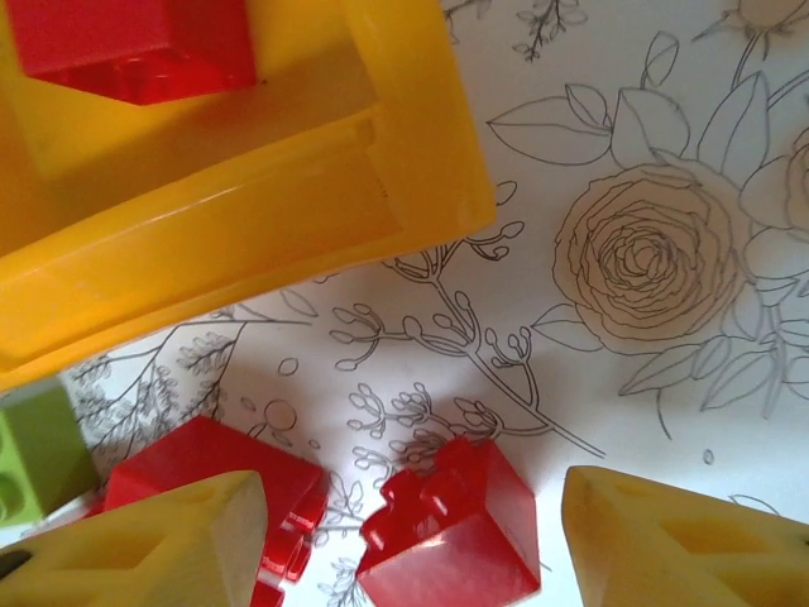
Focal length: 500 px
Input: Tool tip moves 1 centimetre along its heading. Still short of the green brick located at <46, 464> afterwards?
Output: Yes
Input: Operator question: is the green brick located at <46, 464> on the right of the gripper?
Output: No
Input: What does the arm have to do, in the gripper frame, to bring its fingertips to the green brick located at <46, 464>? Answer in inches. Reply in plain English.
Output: In the end effector's own frame, reaching the green brick located at <46, 464> takes a move of 3.9 inches left, 1.0 inches down and 1.3 inches forward.
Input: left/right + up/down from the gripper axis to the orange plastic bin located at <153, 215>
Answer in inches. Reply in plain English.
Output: To line the gripper up with the orange plastic bin located at <153, 215> in its own frame, it should move 1.7 inches left and 2.0 inches up.
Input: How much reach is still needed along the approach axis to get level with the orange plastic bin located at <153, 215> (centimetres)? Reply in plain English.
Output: The axial distance from the jaws to the orange plastic bin located at <153, 215> is 0.9 centimetres.
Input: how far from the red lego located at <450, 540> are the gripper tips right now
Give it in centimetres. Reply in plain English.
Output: The straight-line distance between the gripper tips and the red lego located at <450, 540> is 1.1 centimetres.
